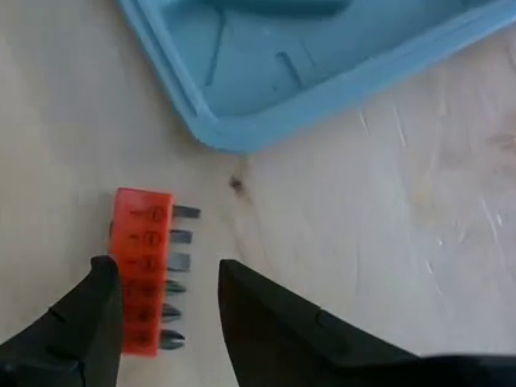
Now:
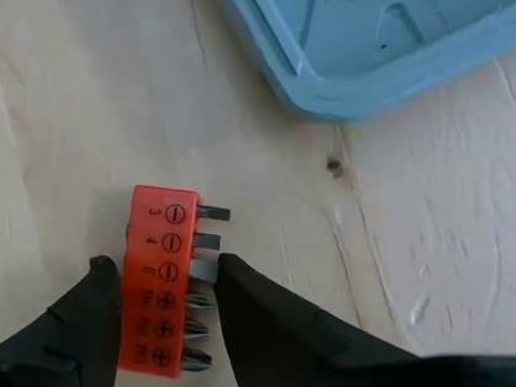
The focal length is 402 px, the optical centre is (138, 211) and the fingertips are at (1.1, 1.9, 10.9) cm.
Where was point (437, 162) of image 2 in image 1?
[315, 183]
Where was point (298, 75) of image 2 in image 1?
[199, 117]
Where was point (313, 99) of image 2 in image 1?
[214, 136]
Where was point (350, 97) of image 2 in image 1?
[245, 135]
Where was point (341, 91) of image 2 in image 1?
[237, 130]
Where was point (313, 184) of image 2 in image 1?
[219, 199]
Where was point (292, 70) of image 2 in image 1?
[194, 113]
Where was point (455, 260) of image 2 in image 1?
[328, 262]
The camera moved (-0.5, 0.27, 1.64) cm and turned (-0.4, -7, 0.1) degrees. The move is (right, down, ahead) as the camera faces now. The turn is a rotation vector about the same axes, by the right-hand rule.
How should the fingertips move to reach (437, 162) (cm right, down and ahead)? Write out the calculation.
Same point in image 1: (315, 183)
Lens distortion: small
Corrected for the turn = (315, 183) rotated by (0.4, 7, -0.1) degrees = (377, 178)
Disparity in x = 377 - 437 = -60 px
Pixels from centre = 377 - 138 = 239 px
Depth = (focal length · move right - pixels from centre · move ahead) / disparity = (402 · (-0.5) - 239 · 1.64) / (-60) = (-201 - 391.96) / (-60) = -592.96 / (-60) = 9.9 cm
Right of the camera ≈ 7.5 cm
Down from the camera ≈ -1.2 cm
From the fingertips = (right, down, depth) - fingertips = (7.5, -1.2, 9.9) - (1.1, 1.9, 10.9) = (6.4, -3.1, -1.0) cm
Is that point where the fingertips would close? no
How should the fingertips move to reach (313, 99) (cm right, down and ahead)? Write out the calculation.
Same point in image 1: (214, 136)
Lens distortion: small
Corrected for the turn = (214, 136) rotated by (0.4, 7, -0.1) degrees = (266, 130)
Disparity in x = 266 - 313 = -47 px
Pixels from centre = 266 - 138 = 128 px
Depth = (focal length · move right - pixels from centre · move ahead) / disparity = (402 · (-0.5) - 128 · 1.64) / (-47) = (-201 - 209.92) / (-47) = -410.92 / (-47) = 8.7 cm
Right of the camera = (x - centre x) · depth / focal length = (313 - 138) · 8.7 / 402 = 3.8 cm
Down from the camera = (y - centre y) · depth / focal length = (99 - 211) · 8.7 / 402 = -2.4 cm
From the fingertips = (right, down, depth) - fingertips = (3.8, -2.4, 8.7) - (1.1, 1.9, 10.9) = (2.7, -4.3, -2.2) cm
Is that point where the fingertips would close? no
